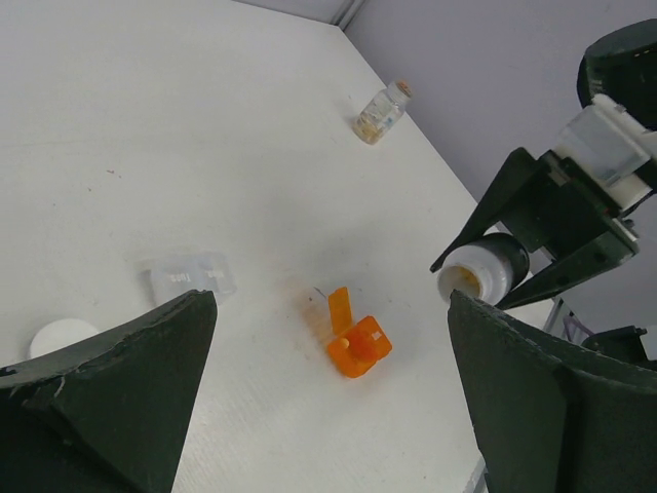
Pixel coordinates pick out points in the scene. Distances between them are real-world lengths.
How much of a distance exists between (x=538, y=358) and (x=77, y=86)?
1.405 ft

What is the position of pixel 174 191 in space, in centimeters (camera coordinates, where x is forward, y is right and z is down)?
(36.5, -14.1, -5.4)

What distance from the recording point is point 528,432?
0.285 ft

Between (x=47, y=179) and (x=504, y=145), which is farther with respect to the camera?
(x=504, y=145)

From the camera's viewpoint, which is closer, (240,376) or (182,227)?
(240,376)

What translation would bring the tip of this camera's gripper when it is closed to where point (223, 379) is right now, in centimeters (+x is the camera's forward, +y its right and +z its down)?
(15.0, -7.9, 7.8)

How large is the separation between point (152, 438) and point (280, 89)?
21.34 inches

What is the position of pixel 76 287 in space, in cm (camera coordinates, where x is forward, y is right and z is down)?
(27.4, -17.3, 2.5)

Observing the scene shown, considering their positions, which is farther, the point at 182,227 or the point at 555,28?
the point at 555,28

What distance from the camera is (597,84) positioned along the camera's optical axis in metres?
0.279

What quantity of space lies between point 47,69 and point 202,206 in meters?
0.181

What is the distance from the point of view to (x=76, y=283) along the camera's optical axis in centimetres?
27.5

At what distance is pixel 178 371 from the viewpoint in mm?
117

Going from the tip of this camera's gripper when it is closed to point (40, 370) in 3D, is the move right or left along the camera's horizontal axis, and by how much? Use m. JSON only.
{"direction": "left", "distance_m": 0.053}

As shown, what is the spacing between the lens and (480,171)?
78.8cm

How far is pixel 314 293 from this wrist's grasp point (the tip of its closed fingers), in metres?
0.253

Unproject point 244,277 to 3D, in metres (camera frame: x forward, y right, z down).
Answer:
(0.361, -0.075, 0.024)

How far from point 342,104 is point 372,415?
486 millimetres

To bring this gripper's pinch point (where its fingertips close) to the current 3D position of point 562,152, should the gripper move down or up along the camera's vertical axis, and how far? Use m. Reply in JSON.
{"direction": "up", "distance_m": 0.074}

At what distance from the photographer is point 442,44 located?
76.5cm

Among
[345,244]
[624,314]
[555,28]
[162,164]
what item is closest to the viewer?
[162,164]

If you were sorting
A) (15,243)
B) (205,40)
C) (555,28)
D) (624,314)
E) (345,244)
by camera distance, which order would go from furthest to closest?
(624,314) → (555,28) → (205,40) → (345,244) → (15,243)

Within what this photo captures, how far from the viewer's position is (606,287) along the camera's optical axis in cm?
72.2

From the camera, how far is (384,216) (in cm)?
54.9

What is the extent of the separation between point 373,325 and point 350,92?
464 mm

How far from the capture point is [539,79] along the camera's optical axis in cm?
68.9

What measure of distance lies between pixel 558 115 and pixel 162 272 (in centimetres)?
69.8
